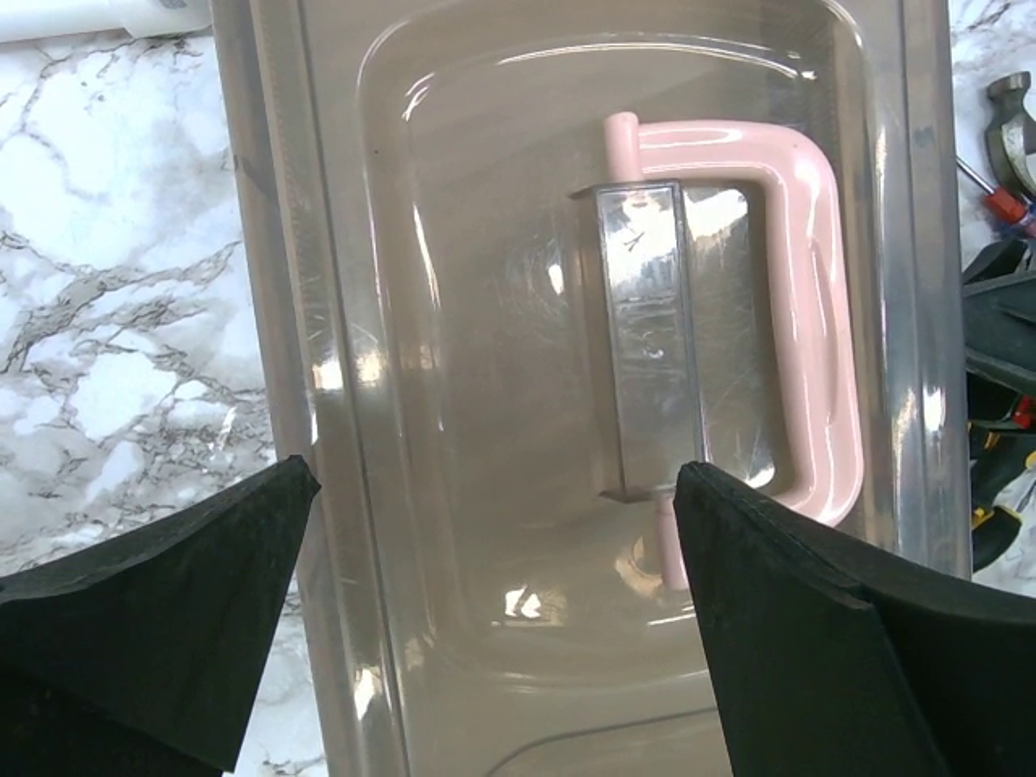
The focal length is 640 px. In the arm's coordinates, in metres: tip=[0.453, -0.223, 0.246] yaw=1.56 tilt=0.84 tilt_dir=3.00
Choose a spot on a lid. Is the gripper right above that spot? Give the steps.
Lid: at (484, 486)
Going straight down, the gripper lands at: (489, 466)
Offset right in the picture ≈ -0.002 m
Offset up in the picture ≈ -0.005 m
Picture right, in the arm's axes = (cos(yaw), sin(yaw)) = (cos(1.56), sin(1.56)) = (0.011, 1.000)
Picture up, in the arm's axes = (-sin(yaw), cos(yaw)) = (-1.000, 0.011)
Move = offset right · picture right + offset up · picture up = -0.002 · (0.011, 1.000) + (-0.005) · (-1.000, 0.011) = (0.005, -0.002) m
Goal = tip + move = (0.453, -0.223) + (0.005, -0.002) = (0.458, -0.225) m
Length of the move = √(0.005² + (-0.002)²) = 0.005 m
Lined up (within 0.02 m)? 0.005 < 0.02, so yes
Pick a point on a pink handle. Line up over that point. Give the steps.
Pink handle: at (818, 326)
Going straight down, the gripper lands at: (489, 466)
Offset right in the picture ≈ 0.087 m
Offset up in the picture ≈ 0.035 m
Picture right, in the arm's axes = (cos(yaw), sin(yaw)) = (cos(1.56), sin(1.56)) = (0.011, 1.000)
Picture up, in the arm's axes = (-sin(yaw), cos(yaw)) = (-1.000, 0.011)
Move = offset right · picture right + offset up · picture up = 0.087 · (0.011, 1.000) + 0.035 · (-1.000, 0.011) = (-0.034, 0.087) m
Goal = tip + move = (0.453, -0.223) + (-0.034, 0.087) = (0.419, -0.136) m
Length of the move = √((-0.034)² + 0.087²) = 0.093 m
Lined up to begin with (within 0.02 m)? 0.093 ≥ 0.02, so no
